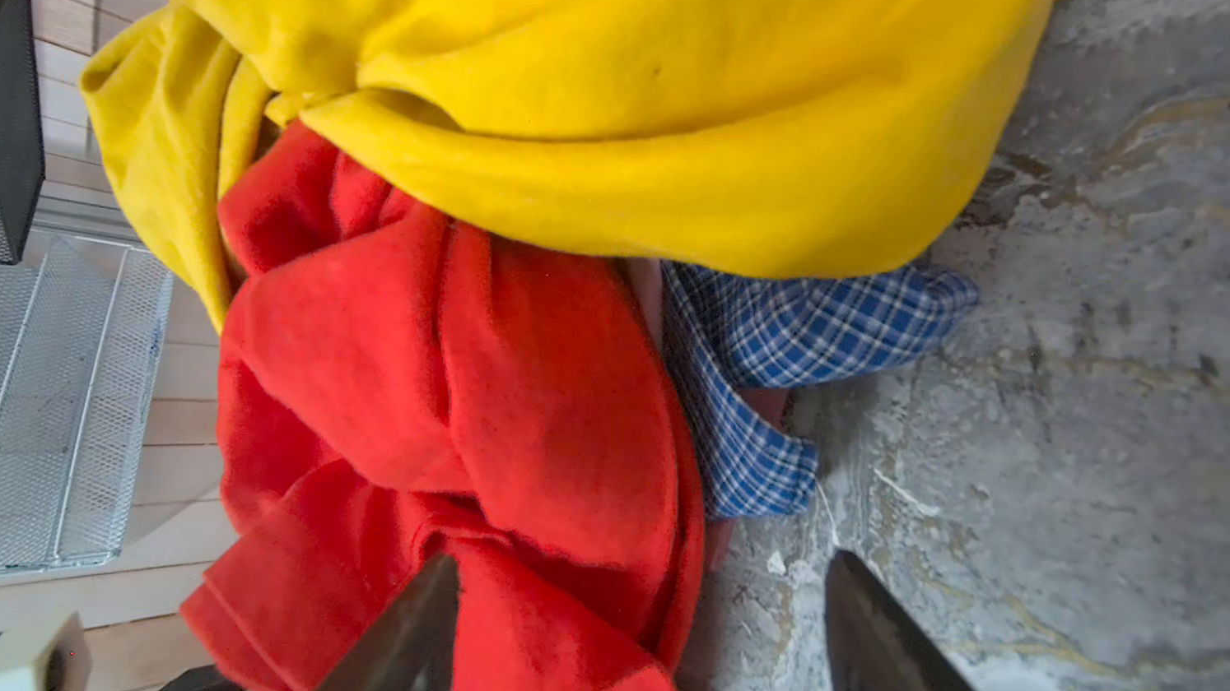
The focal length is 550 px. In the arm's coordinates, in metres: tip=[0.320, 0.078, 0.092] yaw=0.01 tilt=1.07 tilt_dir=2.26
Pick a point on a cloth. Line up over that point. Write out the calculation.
Cloth: pixel (805, 331)
Going straight down, the gripper lands at: (859, 531)
Offset right in the image ≈ 0.006 m, after correcting for the viewing angle (in raw pixels, the point is left of the landing spot)
Offset up in the image ≈ 0.045 m
Image right, in the arm's axes = (cos(yaw), sin(yaw)) = (cos(0.01), sin(0.01)) = (1.000, 0.010)
Image up, in the arm's axes = (-sin(yaw), cos(yaw)) = (-0.010, 1.000)
Move = offset right × image right + offset up × image up = 0.006 × (1.000, 0.010) + 0.045 × (-0.010, 1.000) = (0.006, 0.045) m
New position = tip + move = (0.320, 0.078) + (0.006, 0.045) = (0.326, 0.123) m
Length of the move = √(0.006² + 0.045²) = 0.045 m
Lined up to begin with (within 0.02 m)? 0.045 ≥ 0.02, so no
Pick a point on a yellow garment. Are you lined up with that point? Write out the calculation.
Yellow garment: pixel (663, 19)
Going straight down, the gripper lands at: (859, 531)
Offset right in the image ≈ 0.025 m, after correcting for the viewing angle (in raw pixels, the point is left of the landing spot)
Offset up in the image ≈ 0.084 m
Image right, in the arm's axes = (cos(yaw), sin(yaw)) = (cos(0.01), sin(0.01)) = (1.000, 0.010)
Image up, in the arm's axes = (-sin(yaw), cos(yaw)) = (-0.010, 1.000)
Move = offset right × image right + offset up × image up = 0.025 × (1.000, 0.010) + 0.084 × (-0.010, 1.000) = (0.024, 0.084) m
New position = tip + move = (0.320, 0.078) + (0.024, 0.084) = (0.344, 0.162) m
Length of the move = √(0.024² + 0.084²) = 0.087 m
Lined up (within 0.02 m)? 0.087 ≥ 0.02, so no
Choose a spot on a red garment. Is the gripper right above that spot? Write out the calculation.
Red garment: pixel (449, 399)
Going straight down, the gripper lands at: (859, 531)
Offset right in the image ≈ -0.040 m
Offset up in the image ≈ 0.029 m
Image right, in the arm's axes = (cos(yaw), sin(yaw)) = (cos(0.01), sin(0.01)) = (1.000, 0.010)
Image up, in the arm's axes = (-sin(yaw), cos(yaw)) = (-0.010, 1.000)
Move = offset right × image right + offset up × image up = -0.040 × (1.000, 0.010) + 0.029 × (-0.010, 1.000) = (-0.040, 0.029) m
New position = tip + move = (0.320, 0.078) + (-0.040, 0.029) = (0.280, 0.107) m
Length of the move = √((-0.040)² + 0.029²) = 0.049 m
Lined up (within 0.02 m)? 0.049 ≥ 0.02, so no
